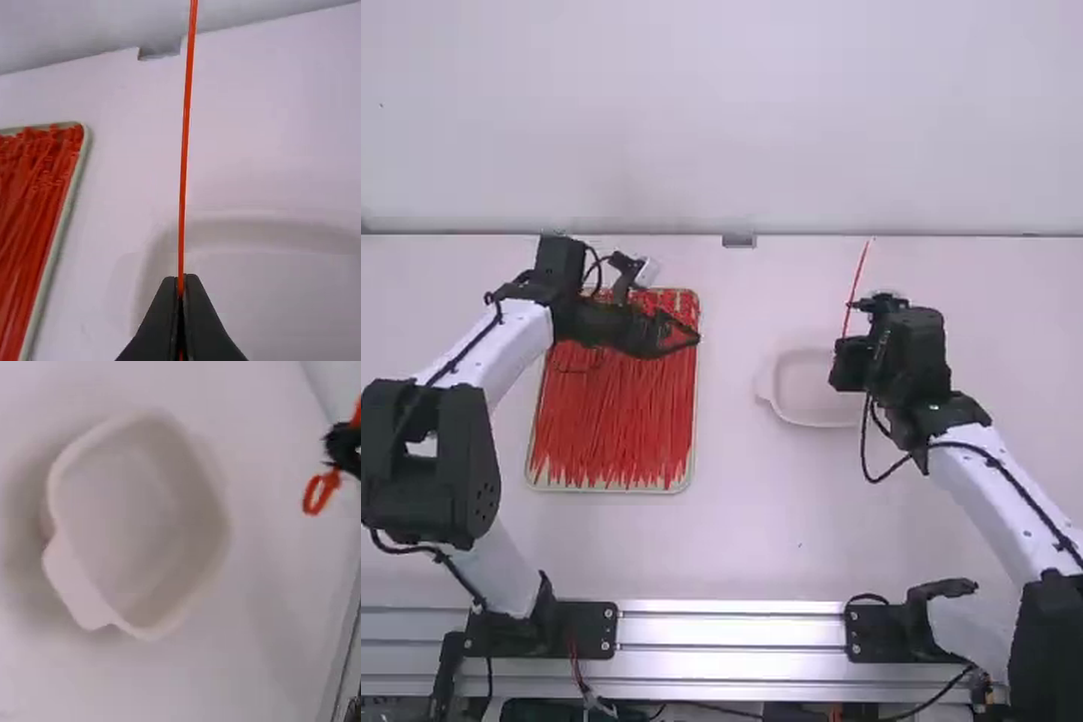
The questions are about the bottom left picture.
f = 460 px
> From the camera, how far is the bowl at pixel (136, 525)?
15.0 inches
> Tell me if point (121, 367) is nearer to the camera than 24 inches.
yes
> I'm checking: point (24, 462) further than 6.6 inches from the camera?
yes
> How far does the camera sit from point (302, 384)?
33.5 inches
